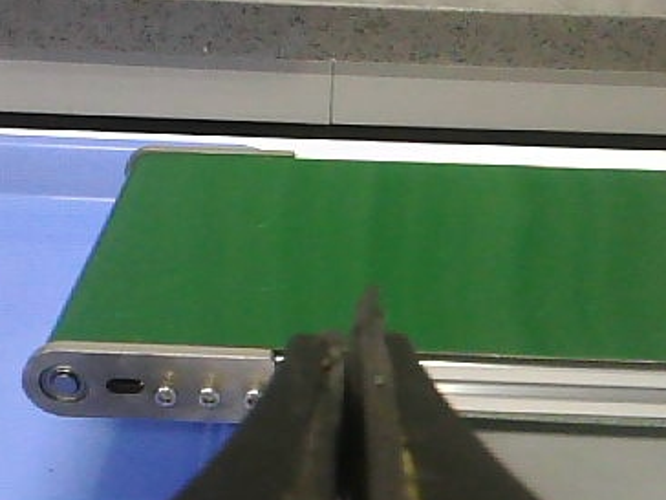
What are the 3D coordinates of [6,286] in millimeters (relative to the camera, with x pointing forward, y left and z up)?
(449, 161, -18)

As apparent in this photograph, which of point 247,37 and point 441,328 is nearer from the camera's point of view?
point 441,328

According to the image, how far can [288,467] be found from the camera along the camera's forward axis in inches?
3.28

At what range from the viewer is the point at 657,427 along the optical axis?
357 mm

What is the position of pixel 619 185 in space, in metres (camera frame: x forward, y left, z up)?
(0.422, -0.136, 0.030)

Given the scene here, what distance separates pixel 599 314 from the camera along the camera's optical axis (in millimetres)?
330

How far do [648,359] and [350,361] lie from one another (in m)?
0.221

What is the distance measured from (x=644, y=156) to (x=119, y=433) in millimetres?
403

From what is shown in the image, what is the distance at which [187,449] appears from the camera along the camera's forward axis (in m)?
0.361

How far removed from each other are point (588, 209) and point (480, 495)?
0.340 m

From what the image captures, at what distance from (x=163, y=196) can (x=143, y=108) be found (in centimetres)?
24.0

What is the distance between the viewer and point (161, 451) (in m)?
0.359

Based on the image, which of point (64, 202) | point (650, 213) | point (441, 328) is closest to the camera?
point (441, 328)

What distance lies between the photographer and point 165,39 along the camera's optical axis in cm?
58.0

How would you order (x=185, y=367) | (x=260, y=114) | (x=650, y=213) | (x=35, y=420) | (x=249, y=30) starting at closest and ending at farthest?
1. (x=185, y=367)
2. (x=35, y=420)
3. (x=650, y=213)
4. (x=249, y=30)
5. (x=260, y=114)

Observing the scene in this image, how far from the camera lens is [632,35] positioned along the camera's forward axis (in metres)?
0.578

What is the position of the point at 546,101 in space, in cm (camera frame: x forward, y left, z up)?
(61.4, -14.8, 10.3)

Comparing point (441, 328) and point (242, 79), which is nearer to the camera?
point (441, 328)

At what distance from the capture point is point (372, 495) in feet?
0.279

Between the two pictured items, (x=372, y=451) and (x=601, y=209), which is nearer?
(x=372, y=451)

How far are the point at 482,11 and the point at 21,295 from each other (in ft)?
1.076

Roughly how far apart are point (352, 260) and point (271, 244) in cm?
3.4

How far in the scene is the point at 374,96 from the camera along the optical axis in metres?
0.612
